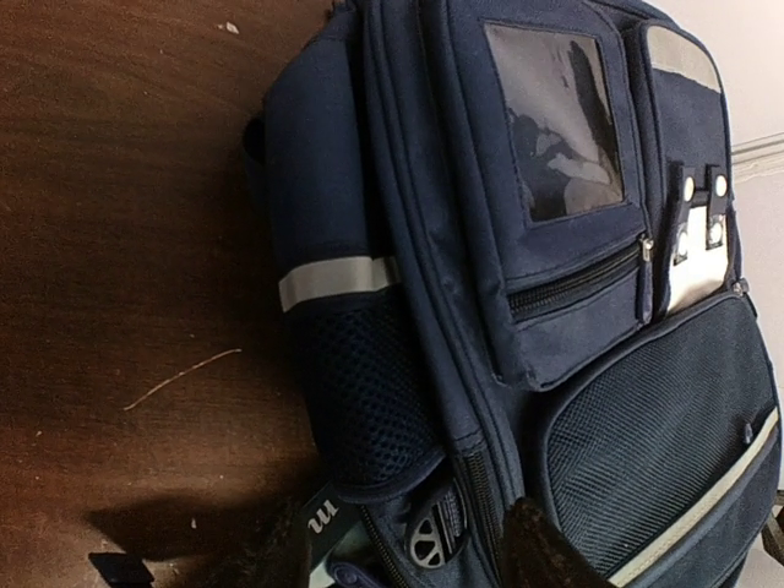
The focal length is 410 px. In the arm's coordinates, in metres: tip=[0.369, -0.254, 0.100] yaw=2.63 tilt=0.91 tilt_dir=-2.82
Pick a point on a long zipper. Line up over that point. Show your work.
Long zipper: at (537, 300)
Spot straight below the gripper: (330, 490)
Gap right in the image ≈ 0.057 m
Gap up in the image ≈ 0.063 m
Image right, in the arm's axes = (cos(yaw), sin(yaw)) = (cos(2.63), sin(2.63)) = (-0.872, 0.490)
Image up, in the arm's axes = (-sin(yaw), cos(yaw)) = (-0.490, -0.872)
Move = gap right · image right + gap up · image up = 0.057 · (-0.872, 0.490) + 0.063 · (-0.490, -0.872) = (-0.081, -0.027) m
Goal = tip + move = (0.369, -0.254) + (-0.081, -0.027) = (0.288, -0.281) m
Distance to move = √((-0.081)² + (-0.027)²) = 0.085 m
Lined up before the move (within 0.02 m)? 0.085 ≥ 0.02, so no
